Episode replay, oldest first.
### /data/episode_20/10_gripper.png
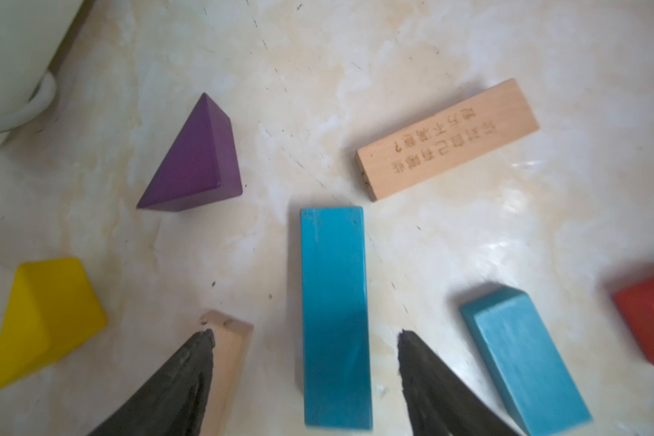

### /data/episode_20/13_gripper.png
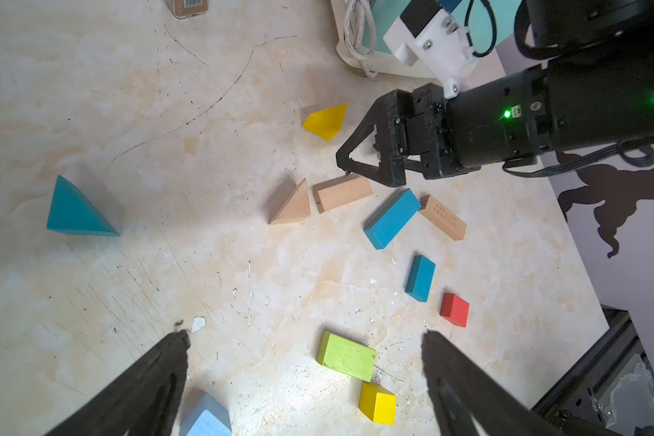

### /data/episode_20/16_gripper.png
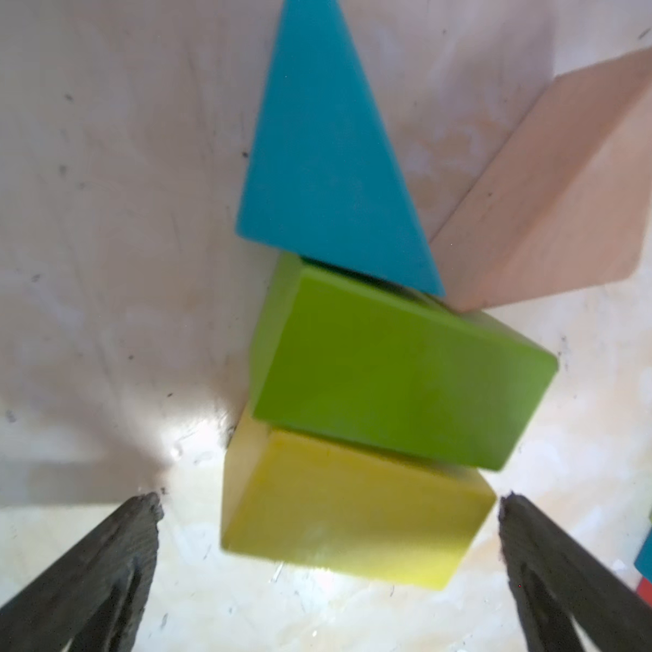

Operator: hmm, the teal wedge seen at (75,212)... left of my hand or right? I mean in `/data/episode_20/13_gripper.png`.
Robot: Left.
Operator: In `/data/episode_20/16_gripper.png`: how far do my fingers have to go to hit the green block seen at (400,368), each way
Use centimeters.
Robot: Right 1.5 centimetres, up 4.8 centimetres, back 0.4 centimetres.
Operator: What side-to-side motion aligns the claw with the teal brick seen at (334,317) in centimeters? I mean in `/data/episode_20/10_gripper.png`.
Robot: Right 1.5 centimetres.
